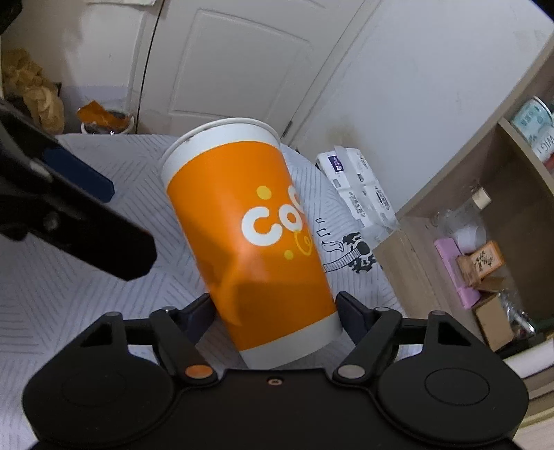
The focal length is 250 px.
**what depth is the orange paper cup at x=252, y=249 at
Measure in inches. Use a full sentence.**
The estimated depth of the orange paper cup at x=252, y=249 from the camera is 5.0 inches.

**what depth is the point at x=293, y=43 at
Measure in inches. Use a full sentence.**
The estimated depth of the point at x=293, y=43 from the camera is 34.3 inches.

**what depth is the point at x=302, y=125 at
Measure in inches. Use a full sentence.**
The estimated depth of the point at x=302, y=125 from the camera is 51.1 inches.

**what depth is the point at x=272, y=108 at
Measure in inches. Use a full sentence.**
The estimated depth of the point at x=272, y=108 from the camera is 45.8 inches.

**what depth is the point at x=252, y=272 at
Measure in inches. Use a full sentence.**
The estimated depth of the point at x=252, y=272 from the camera is 4.9 inches.

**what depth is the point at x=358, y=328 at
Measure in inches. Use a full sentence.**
The estimated depth of the point at x=358, y=328 from the camera is 4.2 inches.

